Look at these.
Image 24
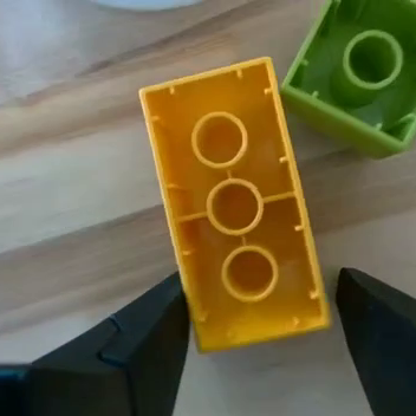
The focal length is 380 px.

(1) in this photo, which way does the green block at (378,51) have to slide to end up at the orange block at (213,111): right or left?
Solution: left
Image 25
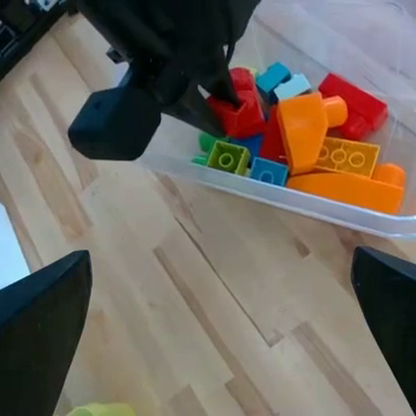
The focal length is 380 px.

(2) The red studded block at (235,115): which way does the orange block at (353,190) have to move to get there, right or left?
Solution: left
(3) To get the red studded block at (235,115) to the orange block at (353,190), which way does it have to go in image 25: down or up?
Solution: down
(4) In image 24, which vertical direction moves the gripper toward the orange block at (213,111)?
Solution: up
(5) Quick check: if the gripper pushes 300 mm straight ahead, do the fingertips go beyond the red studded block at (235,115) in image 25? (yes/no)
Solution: yes
